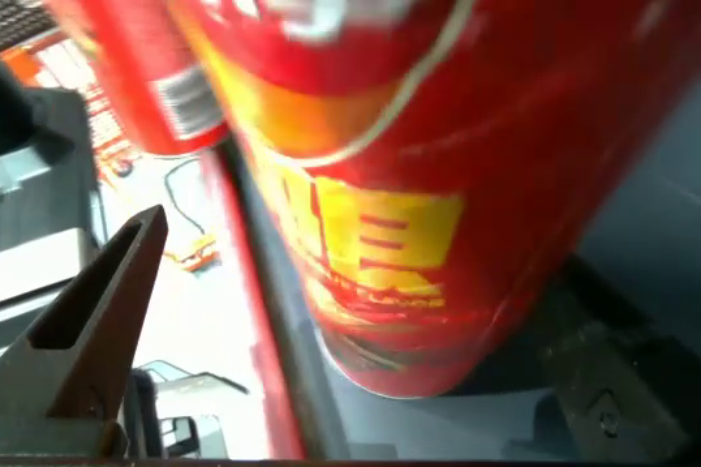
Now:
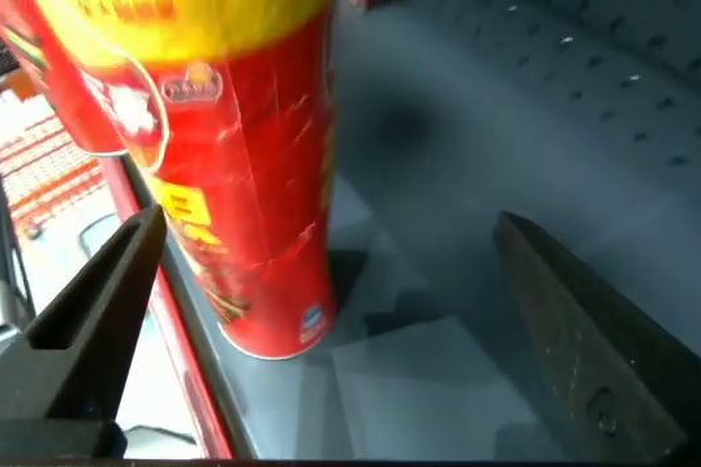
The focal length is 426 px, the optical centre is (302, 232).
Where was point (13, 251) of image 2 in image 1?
[94, 195]
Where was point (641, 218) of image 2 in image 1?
out of view
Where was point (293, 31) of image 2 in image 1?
moved
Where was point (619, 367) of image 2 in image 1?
on the gripper
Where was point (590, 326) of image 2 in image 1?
on the gripper
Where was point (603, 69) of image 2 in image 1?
out of view
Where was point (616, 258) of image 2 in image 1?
out of view
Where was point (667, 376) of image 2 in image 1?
on the gripper
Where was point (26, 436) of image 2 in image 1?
on the gripper
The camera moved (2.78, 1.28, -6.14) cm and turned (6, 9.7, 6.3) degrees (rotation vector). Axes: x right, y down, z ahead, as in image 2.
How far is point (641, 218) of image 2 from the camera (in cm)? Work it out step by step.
In image 1: out of view, so can't triangulate
Depth ≈ 26.7 cm
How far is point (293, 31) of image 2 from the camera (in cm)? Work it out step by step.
In image 1: it moved, so can't triangulate
Depth ≈ 8.6 cm
